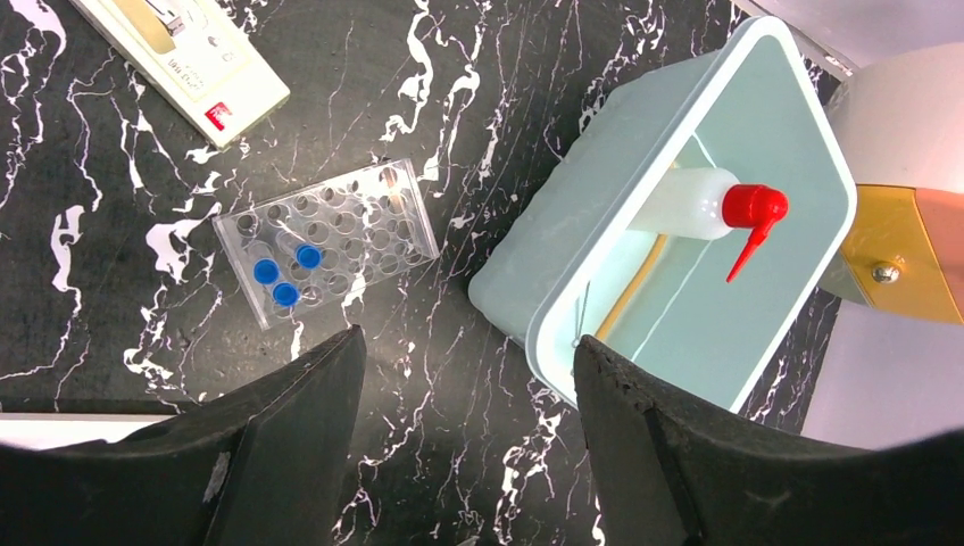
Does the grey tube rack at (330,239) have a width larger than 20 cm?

nope

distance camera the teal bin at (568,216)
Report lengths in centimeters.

Looks like 35.2 cm.

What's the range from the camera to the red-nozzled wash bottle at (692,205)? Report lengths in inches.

It's 15.4 in away.

